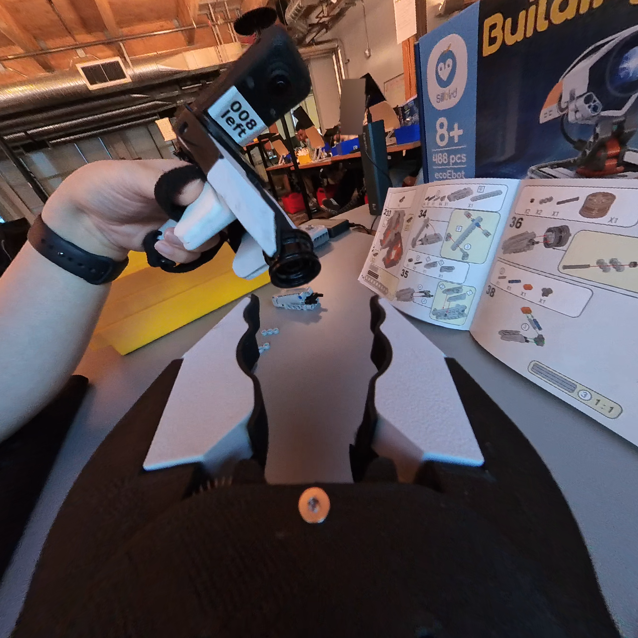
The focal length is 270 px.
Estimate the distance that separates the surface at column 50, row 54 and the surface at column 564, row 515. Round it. Looks like 732 cm.
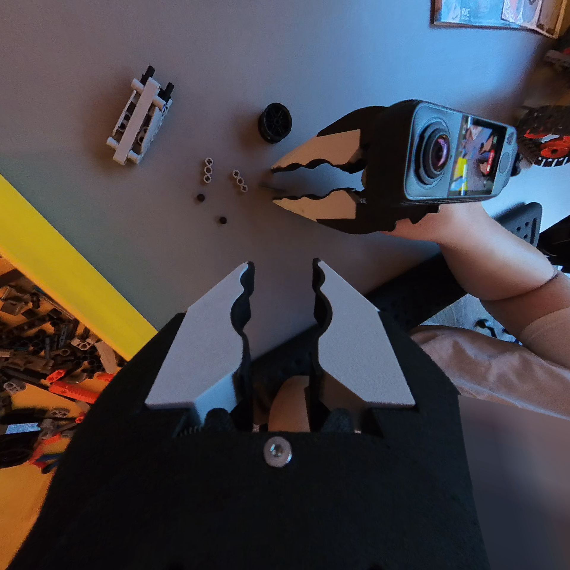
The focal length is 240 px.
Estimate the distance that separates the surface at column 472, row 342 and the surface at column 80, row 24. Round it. Looks like 54 cm.
